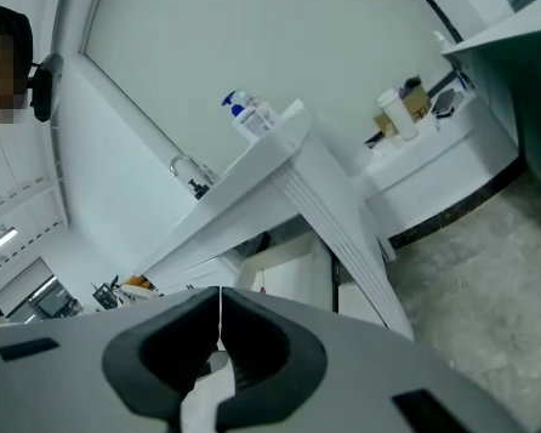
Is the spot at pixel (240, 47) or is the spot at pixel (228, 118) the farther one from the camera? the spot at pixel (228, 118)
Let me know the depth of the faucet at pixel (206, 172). 800 mm
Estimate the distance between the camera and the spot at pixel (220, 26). 581 mm
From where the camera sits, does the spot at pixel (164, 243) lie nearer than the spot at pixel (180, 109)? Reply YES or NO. YES
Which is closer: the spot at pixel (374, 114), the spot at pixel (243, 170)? the spot at pixel (243, 170)
